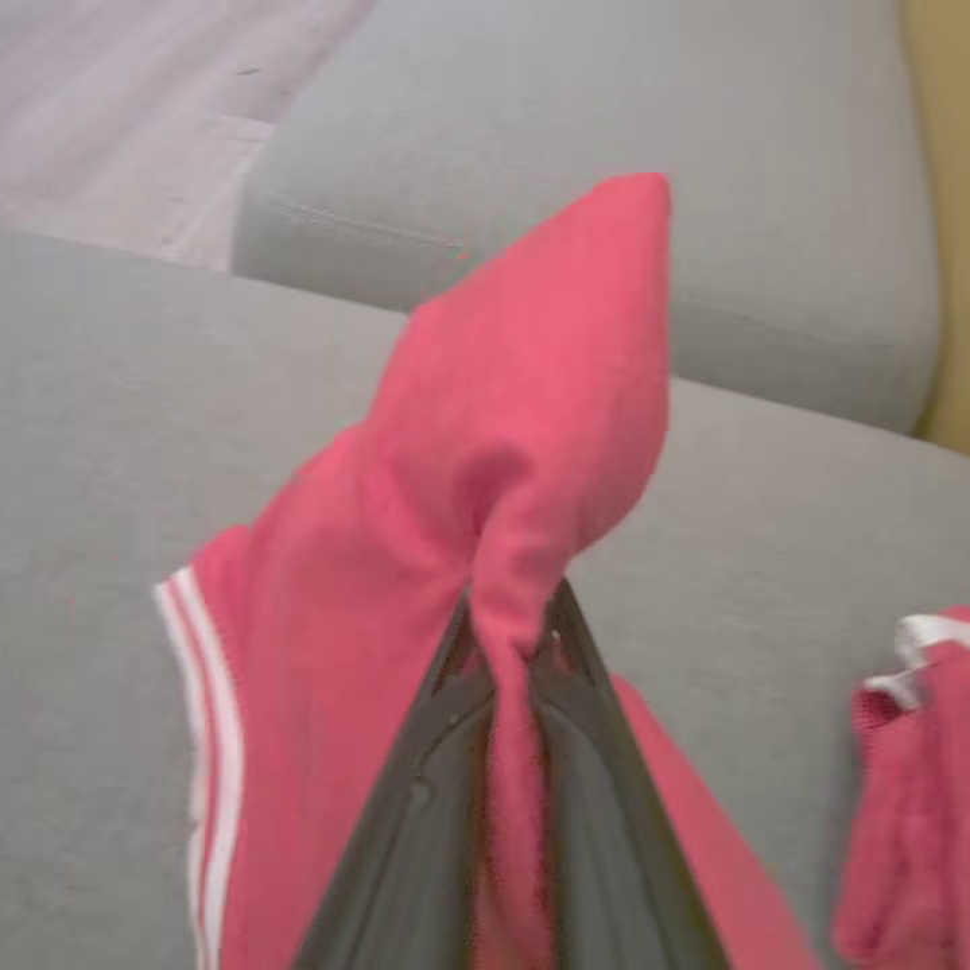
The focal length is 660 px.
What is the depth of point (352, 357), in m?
0.364
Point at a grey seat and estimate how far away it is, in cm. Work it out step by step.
Location: (485, 103)
Edges: (316, 77), (929, 223)
Span in pixels = √((929 − 316)² + (223 − 77)²) = 630 px
True span ≈ 52.7 cm
Depth = focal length × true span / span in pixels = 660 × 52.7 / 630 = 55.2 cm
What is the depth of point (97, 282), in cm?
38.3
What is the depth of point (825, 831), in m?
0.248
